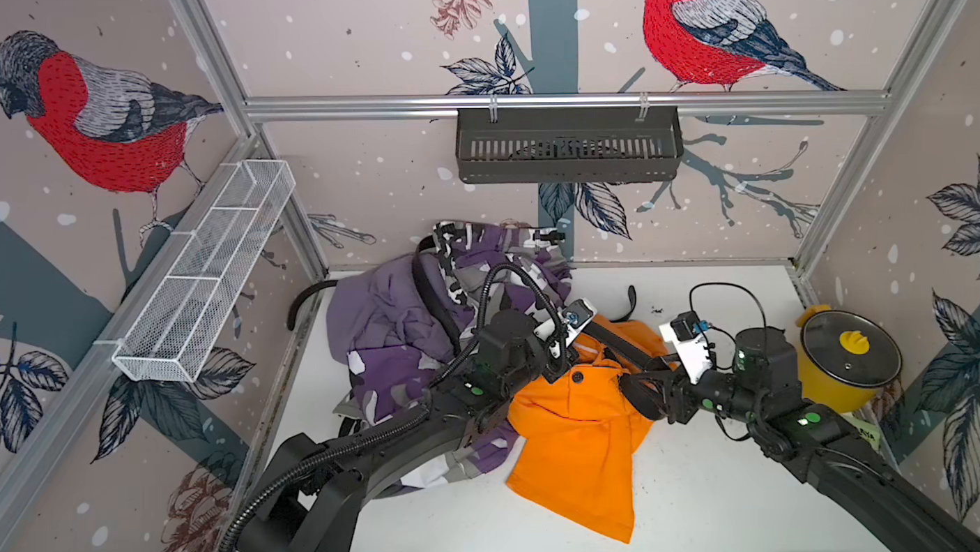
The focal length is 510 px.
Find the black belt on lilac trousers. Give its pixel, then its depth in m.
(293, 308), 1.163 m
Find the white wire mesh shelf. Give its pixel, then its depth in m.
(236, 213), 0.891 m
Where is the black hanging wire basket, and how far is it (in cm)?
(495, 145), 95.8 cm
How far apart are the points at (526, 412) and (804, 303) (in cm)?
74.1
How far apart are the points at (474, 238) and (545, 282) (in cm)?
19.3
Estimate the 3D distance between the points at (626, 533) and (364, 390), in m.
0.523
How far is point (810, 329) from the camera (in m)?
0.963
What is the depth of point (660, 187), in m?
1.128
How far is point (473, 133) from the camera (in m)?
0.958
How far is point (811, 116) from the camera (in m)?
0.987
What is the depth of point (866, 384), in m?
0.887
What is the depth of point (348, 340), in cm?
103.4
